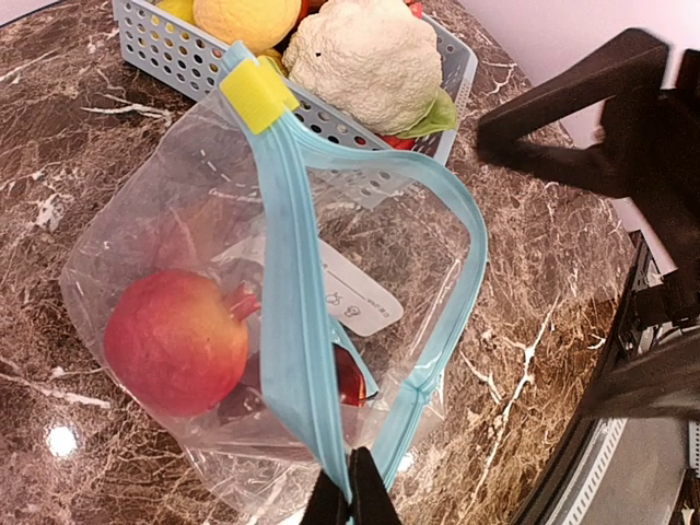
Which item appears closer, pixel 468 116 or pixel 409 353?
pixel 409 353

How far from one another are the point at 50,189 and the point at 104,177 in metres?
0.044

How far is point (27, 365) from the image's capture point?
0.179 m

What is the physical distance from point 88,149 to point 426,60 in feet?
0.827

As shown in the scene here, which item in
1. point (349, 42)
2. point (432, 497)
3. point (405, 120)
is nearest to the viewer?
point (349, 42)

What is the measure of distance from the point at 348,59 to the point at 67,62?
26.0 centimetres

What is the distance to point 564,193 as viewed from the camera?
47.9 cm

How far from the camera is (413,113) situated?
235 mm

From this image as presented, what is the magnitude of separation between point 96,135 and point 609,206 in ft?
2.426

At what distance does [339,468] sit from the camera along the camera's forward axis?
0.227 feet

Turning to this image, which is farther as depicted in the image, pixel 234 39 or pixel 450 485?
pixel 450 485

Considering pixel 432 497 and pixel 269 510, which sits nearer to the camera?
pixel 269 510

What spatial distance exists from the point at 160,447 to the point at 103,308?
9.6 cm

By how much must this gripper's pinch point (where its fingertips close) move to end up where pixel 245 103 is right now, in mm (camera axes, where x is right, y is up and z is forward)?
(-23, 89, -18)

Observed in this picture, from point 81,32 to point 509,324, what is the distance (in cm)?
51.7

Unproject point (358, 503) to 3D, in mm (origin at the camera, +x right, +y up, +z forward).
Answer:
(4, -48, 65)

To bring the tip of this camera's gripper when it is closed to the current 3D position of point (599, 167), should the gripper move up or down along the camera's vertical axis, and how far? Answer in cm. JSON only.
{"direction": "up", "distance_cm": 9.0}

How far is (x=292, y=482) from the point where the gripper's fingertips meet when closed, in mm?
171

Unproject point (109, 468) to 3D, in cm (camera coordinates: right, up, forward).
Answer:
(-14.7, -13.1, 18.3)

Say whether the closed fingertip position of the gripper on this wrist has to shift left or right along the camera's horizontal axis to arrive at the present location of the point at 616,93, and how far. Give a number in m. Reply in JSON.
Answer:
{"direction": "right", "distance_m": 0.081}

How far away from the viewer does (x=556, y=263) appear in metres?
0.416

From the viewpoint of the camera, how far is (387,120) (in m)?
0.237

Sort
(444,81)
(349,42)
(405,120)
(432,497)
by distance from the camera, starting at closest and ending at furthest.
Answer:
(349,42) < (405,120) < (432,497) < (444,81)

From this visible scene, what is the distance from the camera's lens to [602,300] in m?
0.447

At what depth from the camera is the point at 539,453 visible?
1.056 ft

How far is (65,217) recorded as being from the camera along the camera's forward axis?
0.215m

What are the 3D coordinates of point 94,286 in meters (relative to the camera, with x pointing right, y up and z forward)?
(-0.162, -0.015, 0.211)
